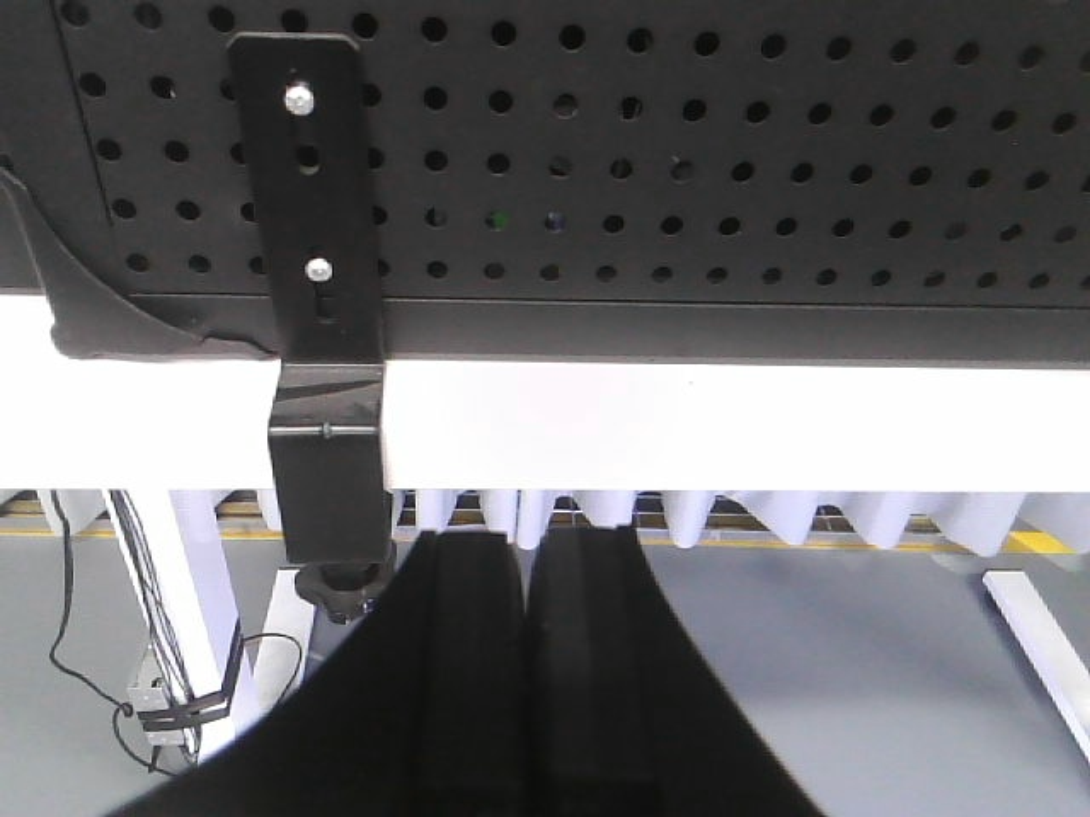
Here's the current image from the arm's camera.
- Edge to edge, how wide is the black bracket at (297, 80) (mm)?
- 30mm.
- Give me the range from the camera to the black bracket at (297, 80). Measure in mm.
- 205mm.
- Quick question, how long is the black bracket at (297, 80) (mm)?
- 150mm.
